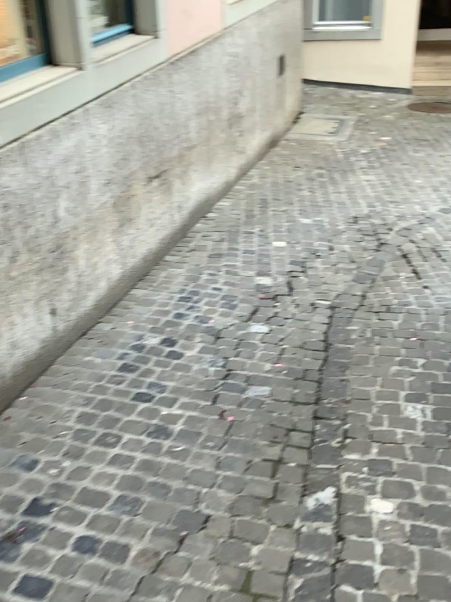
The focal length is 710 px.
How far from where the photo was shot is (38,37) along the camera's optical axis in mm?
3269

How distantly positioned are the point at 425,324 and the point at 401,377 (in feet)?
2.03

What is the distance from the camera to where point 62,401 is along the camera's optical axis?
2.90 metres

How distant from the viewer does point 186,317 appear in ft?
12.2

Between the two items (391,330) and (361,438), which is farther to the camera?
(391,330)

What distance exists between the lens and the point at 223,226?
16.3 feet

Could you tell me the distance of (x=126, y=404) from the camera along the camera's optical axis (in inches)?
114

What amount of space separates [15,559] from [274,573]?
76 centimetres

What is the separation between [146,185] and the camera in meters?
4.19

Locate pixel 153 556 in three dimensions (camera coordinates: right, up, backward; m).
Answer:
(-0.22, -0.76, -2.11)

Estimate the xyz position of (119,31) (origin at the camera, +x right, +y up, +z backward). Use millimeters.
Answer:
(-626, 1589, -4214)

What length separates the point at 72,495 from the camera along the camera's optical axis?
2.35 metres

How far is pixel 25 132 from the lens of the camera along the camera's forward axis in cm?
287

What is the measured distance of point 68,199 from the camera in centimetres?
324

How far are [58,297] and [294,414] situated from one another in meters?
1.19

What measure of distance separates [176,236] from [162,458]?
236cm

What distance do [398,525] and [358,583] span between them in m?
0.29

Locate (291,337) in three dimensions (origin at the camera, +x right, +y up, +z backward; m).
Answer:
(0.32, -0.18, -3.53)

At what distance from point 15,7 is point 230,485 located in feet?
7.55
